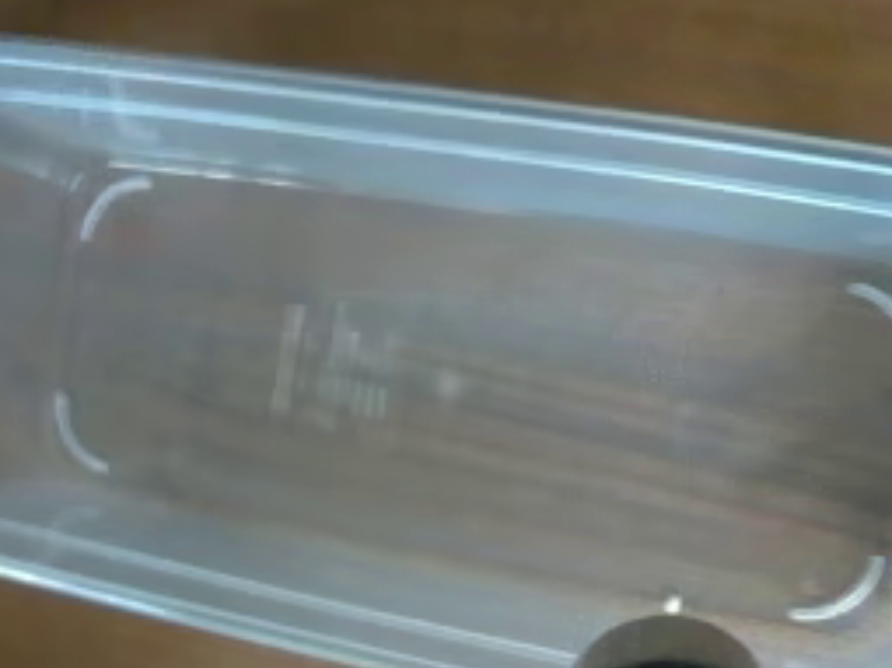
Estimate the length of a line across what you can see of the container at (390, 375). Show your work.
Real size ≈ 13.8 cm
Opposite edges: (347, 662), (439, 93)
Size in pixels = sqrt((439 - 347)^2 + (662 - 93)^2) = 576 px
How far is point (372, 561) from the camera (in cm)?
37.4
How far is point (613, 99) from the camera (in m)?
0.35
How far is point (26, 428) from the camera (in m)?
0.40
